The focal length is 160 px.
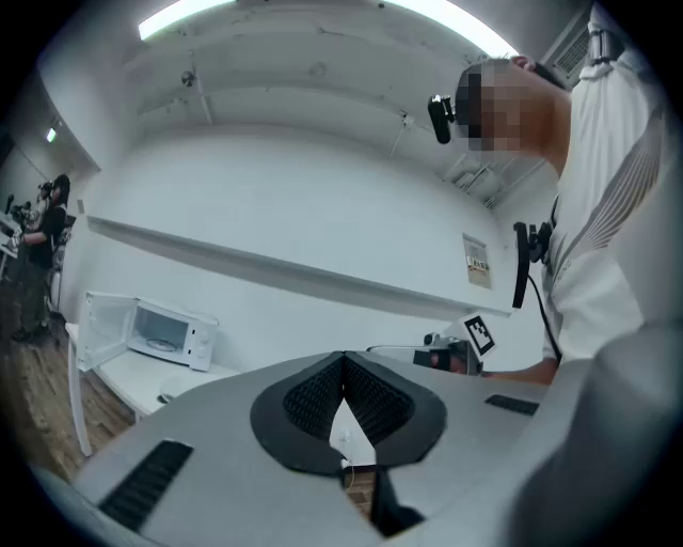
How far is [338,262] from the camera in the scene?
102.9cm

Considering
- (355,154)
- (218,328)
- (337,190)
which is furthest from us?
(355,154)

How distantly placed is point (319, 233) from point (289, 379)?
105.2 cm

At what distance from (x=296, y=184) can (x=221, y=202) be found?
23.43 inches

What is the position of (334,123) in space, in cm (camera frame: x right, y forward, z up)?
(-8.0, 134.5, 159.3)

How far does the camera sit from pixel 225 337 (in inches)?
35.35

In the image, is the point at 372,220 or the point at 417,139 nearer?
the point at 372,220

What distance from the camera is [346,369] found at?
100 mm

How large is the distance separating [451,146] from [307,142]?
1.582 meters

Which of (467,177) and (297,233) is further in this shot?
(467,177)

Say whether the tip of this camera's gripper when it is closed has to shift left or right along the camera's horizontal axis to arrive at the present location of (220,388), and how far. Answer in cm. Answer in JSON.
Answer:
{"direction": "left", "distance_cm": 6.3}

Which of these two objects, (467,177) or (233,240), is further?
(467,177)

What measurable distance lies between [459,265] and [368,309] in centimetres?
93.1

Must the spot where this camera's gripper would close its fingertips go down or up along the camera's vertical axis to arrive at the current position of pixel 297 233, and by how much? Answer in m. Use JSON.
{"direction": "up", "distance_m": 0.319}

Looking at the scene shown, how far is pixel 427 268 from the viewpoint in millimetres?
1170

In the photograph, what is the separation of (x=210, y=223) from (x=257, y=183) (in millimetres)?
478

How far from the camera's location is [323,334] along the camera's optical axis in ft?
3.376

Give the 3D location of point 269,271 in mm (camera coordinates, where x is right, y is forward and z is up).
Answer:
(-511, 1077, 10)

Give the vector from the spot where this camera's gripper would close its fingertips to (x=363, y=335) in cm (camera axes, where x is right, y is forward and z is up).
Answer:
(14.0, 96.2, -38.2)

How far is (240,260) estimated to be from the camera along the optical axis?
1.059 metres

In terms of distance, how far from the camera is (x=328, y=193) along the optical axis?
118.1 centimetres

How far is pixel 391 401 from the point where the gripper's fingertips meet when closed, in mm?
51

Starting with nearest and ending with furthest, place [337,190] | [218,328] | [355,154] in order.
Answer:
[218,328]
[337,190]
[355,154]

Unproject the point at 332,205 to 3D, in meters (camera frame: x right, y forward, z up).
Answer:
(-0.072, 1.153, 0.508)

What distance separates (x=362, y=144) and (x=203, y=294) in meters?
2.052

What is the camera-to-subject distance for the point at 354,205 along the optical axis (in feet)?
3.920

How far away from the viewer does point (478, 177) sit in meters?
1.521
